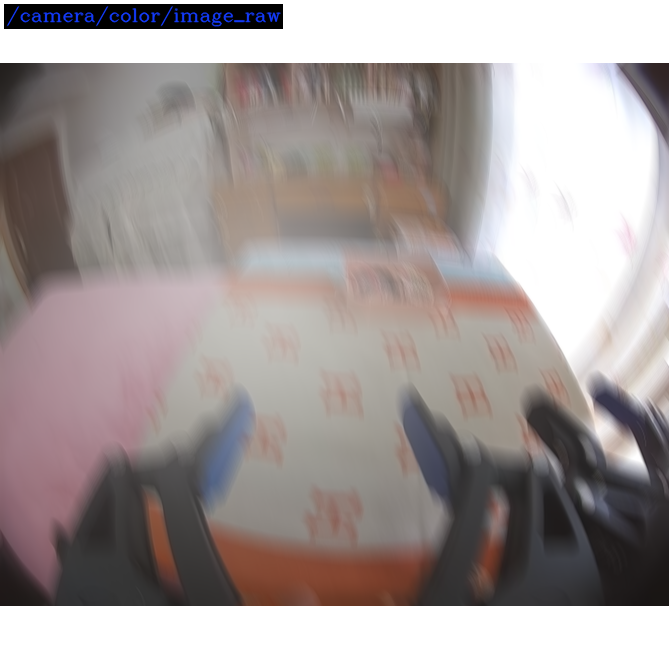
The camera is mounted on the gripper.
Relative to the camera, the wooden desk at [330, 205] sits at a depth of 114.1 centimetres.
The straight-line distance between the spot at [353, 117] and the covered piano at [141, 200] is 137.9 centimetres.
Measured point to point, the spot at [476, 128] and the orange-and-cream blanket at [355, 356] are 103.4 centimetres apart.
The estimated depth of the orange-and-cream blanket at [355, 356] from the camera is 35.7 centimetres.
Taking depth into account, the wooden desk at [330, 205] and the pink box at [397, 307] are 92.7 centimetres apart.
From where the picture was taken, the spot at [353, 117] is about 122.1 centimetres away.
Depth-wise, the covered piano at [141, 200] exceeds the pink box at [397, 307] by 67.9 centimetres.
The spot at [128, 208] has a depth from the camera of 109.6 centimetres.
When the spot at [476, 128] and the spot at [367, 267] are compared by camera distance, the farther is the spot at [476, 128].
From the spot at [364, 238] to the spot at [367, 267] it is 110.9 centimetres.
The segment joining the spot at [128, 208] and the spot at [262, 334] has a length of 151.0 centimetres.
